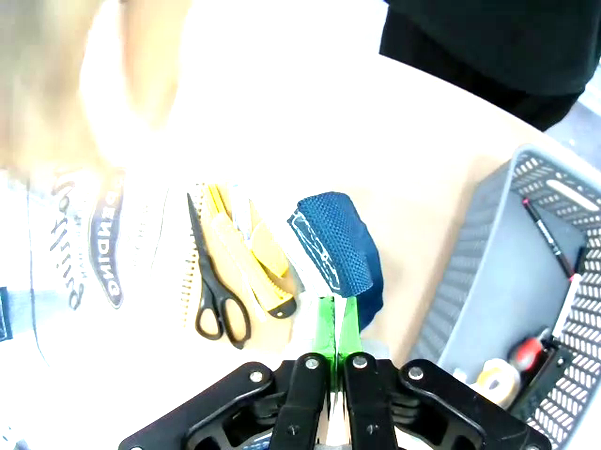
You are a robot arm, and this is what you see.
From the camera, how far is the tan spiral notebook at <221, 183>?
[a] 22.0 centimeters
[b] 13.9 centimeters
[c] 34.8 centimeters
c

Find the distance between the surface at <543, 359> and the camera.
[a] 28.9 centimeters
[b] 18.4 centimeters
a

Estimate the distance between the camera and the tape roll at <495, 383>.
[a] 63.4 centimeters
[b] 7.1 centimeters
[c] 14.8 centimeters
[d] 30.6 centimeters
d

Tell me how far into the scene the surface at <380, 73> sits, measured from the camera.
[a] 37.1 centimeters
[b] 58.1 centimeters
a

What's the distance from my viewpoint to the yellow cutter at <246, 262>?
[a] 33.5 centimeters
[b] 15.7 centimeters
a

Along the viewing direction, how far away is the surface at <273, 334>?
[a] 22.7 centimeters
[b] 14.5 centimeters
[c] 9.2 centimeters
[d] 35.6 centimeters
d

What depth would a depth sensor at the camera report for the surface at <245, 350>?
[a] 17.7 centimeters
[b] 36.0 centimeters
b

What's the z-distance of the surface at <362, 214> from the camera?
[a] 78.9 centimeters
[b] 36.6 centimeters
b

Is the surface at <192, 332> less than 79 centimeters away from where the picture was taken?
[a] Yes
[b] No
a

